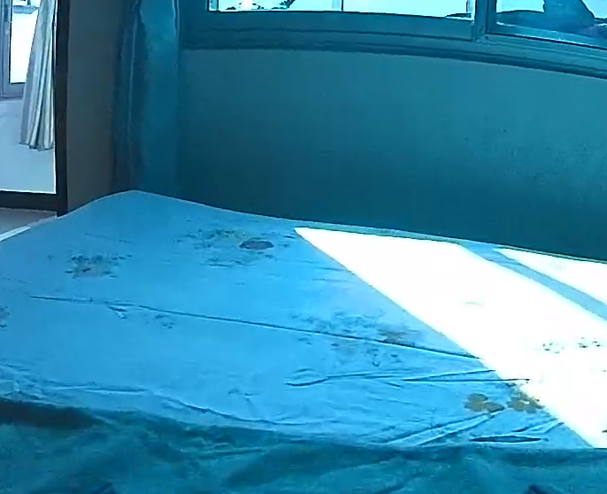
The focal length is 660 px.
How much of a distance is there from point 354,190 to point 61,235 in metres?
0.820

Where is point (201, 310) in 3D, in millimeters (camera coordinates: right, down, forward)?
(-129, 78, 819)

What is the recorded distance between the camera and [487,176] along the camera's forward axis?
1.629 metres

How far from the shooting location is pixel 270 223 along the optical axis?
1.297 meters

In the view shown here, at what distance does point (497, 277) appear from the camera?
3.288ft

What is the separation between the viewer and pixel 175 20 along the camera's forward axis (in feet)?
5.687

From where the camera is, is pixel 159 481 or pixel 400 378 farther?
pixel 400 378

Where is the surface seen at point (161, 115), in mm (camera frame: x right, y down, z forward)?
(-383, -361, 1738)

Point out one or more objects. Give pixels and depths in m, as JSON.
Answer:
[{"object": "pants", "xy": [251, 486], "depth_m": 0.463}, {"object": "bed", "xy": [251, 318], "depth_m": 0.795}]

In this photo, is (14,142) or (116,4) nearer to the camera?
(116,4)

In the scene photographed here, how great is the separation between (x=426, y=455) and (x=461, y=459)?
3.0 centimetres

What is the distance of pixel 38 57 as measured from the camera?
11.505 ft

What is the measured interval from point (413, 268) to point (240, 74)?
0.945 metres

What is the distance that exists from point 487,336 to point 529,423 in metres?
0.210

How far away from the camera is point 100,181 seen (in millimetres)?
1903

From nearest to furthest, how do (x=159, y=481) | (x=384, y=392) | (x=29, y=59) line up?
(x=159, y=481) → (x=384, y=392) → (x=29, y=59)

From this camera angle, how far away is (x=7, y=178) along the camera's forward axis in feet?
12.156

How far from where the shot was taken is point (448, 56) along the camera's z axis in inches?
64.52
